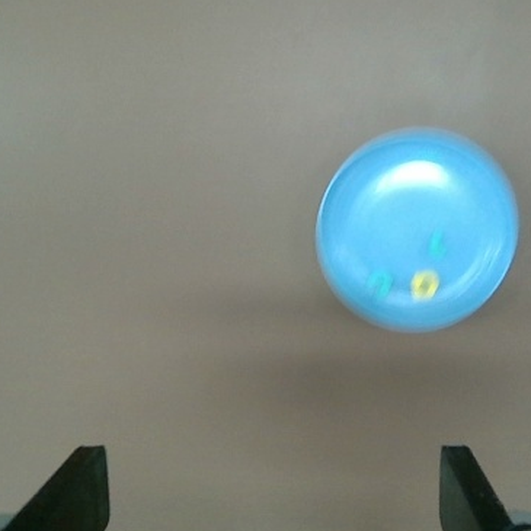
If I wanted my jaws lined up with the blue plate located at (416, 195), how far would I slide sideways? Roughly is fine. Just about 12 cm right.
Which direction, up or down in its own view, must the hand go to point right at the blue plate located at (416, 195)? In the picture, up.
would 80 cm of forward travel leave the gripper short of the blue plate located at (416, 195) No.
